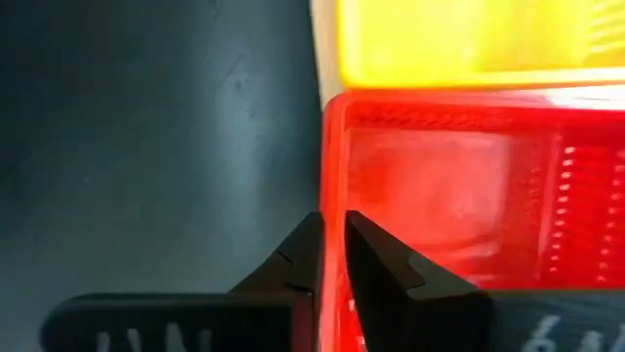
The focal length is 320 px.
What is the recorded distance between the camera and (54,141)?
24.2 centimetres

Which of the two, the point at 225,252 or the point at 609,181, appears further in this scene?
the point at 225,252

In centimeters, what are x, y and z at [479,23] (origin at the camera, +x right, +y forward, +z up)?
(10.4, 19.5, 9.4)

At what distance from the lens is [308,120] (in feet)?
0.79

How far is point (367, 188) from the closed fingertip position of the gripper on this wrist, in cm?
7.9

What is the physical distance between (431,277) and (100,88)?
267 mm

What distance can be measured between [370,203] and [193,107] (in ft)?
0.49

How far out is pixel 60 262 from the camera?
252mm

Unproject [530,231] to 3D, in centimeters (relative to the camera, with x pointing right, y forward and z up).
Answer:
(14.2, 20.4, -3.5)

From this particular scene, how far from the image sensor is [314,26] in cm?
23.0

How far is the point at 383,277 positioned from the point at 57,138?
276 mm

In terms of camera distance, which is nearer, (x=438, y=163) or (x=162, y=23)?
(x=438, y=163)

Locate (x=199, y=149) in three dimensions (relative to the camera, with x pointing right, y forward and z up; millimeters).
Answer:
(-85, 243, 21)

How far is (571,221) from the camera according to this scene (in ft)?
0.63

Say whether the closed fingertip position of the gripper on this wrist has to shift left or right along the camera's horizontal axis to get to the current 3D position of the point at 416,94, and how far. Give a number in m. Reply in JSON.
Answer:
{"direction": "right", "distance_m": 0.030}

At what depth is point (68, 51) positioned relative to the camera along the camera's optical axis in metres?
0.24

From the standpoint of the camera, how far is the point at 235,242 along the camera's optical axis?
0.25m

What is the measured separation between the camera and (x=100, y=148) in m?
0.24

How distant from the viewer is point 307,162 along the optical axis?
0.24m

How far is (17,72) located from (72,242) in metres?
0.13

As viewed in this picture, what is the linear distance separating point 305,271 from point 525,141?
0.614 ft

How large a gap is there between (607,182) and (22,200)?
0.40 meters

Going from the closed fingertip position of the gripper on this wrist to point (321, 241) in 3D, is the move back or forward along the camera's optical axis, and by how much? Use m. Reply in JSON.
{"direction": "back", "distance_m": 0.022}

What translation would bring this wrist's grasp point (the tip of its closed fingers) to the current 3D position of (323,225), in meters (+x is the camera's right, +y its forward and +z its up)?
(-0.007, -0.014, 0.004)

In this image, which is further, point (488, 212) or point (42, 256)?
point (42, 256)
